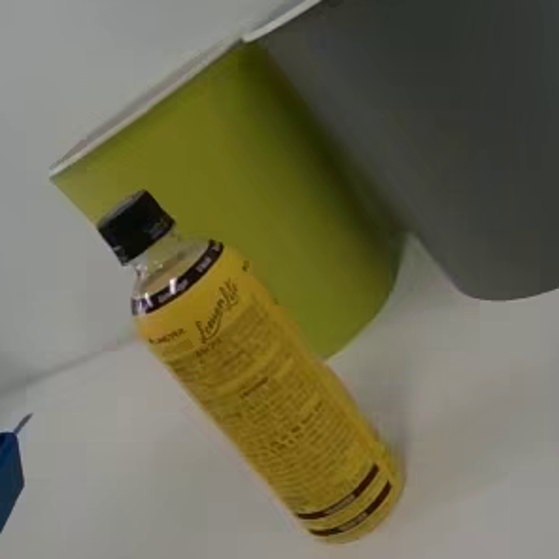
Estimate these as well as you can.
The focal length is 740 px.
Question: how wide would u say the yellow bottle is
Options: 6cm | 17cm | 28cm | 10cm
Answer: 6cm

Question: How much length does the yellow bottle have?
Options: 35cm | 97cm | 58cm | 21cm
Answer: 21cm

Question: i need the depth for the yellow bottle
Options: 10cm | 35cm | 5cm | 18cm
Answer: 35cm

